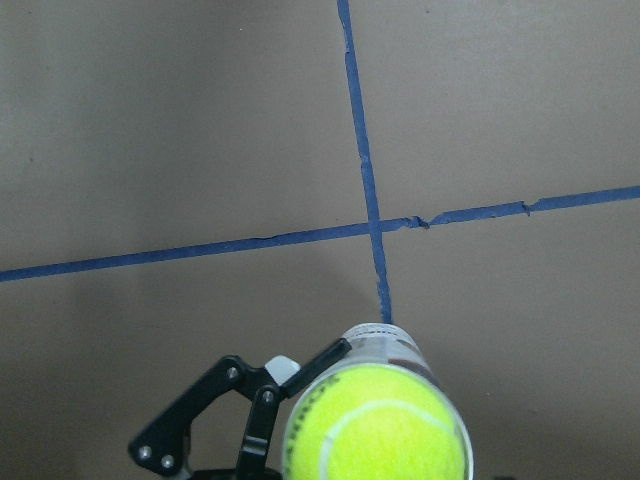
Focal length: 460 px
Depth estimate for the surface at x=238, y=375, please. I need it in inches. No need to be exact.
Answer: The surface at x=238, y=375 has a depth from the camera of 8 inches.
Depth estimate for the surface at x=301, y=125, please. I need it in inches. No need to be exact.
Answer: The surface at x=301, y=125 has a depth from the camera of 16 inches.
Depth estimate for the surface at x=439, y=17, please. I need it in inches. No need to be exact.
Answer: The surface at x=439, y=17 has a depth from the camera of 16 inches.
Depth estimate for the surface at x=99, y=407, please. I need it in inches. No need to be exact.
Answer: The surface at x=99, y=407 has a depth from the camera of 16 inches.
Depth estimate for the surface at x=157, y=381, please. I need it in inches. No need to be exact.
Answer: The surface at x=157, y=381 has a depth from the camera of 16 inches.
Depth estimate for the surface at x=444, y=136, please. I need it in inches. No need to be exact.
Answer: The surface at x=444, y=136 has a depth from the camera of 16 inches.
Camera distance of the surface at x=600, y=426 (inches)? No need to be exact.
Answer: The camera is separated from the surface at x=600, y=426 by 14 inches.
